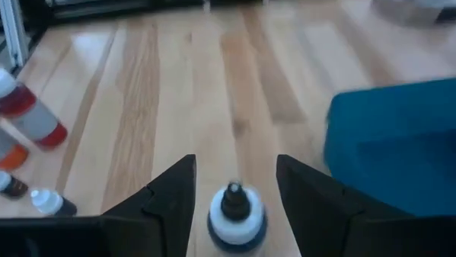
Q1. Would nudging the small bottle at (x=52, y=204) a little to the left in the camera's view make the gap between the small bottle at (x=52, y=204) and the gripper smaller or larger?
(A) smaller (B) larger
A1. (B)

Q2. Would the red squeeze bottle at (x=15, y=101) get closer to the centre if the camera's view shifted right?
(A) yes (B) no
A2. (B)

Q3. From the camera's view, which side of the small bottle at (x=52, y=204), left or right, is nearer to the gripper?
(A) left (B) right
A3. (B)

